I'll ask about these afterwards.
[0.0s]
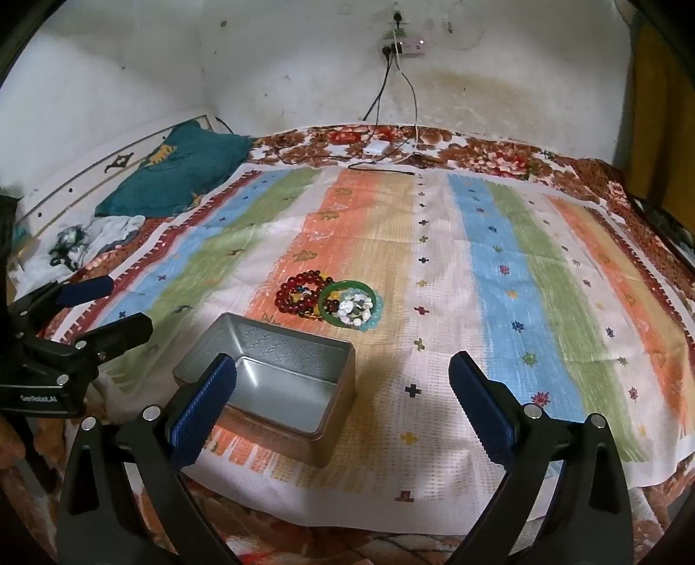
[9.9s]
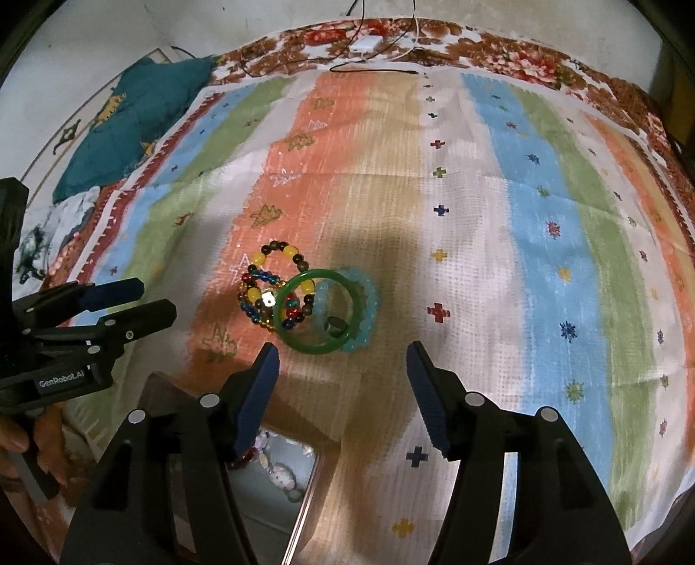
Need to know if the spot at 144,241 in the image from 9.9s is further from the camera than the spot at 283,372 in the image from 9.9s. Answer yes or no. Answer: Yes
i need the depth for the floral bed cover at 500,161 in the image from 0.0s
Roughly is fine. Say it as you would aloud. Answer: Seven hundred eighty-one millimetres
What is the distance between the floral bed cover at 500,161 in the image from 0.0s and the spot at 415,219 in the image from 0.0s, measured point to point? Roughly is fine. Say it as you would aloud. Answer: Five hundred ninety-five millimetres
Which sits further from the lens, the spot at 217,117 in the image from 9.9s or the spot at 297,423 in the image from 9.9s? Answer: The spot at 217,117 in the image from 9.9s
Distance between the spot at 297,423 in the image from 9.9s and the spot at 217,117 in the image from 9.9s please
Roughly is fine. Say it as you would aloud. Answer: Six hundred eleven millimetres
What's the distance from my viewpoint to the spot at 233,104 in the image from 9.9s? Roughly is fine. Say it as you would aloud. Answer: Four hundred eighty-two millimetres
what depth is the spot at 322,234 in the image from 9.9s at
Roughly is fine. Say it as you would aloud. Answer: Two hundred sixty-seven millimetres
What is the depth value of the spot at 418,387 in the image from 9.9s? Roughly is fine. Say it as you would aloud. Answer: One hundred millimetres
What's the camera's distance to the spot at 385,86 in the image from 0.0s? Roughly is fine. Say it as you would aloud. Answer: Eight hundred sixty-nine millimetres
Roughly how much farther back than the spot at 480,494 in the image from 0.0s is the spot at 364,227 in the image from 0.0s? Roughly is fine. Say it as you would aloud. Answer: Three hundred fifty-seven millimetres
